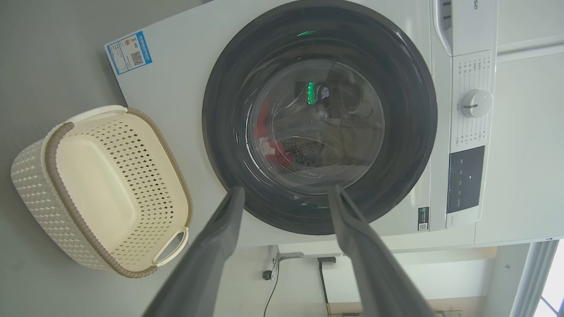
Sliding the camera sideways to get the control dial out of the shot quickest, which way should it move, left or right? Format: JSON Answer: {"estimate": "left"}
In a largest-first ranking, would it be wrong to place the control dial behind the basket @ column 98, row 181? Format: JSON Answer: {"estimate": "no"}
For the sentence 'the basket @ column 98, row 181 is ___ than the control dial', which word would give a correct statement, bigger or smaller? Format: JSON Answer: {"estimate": "bigger"}
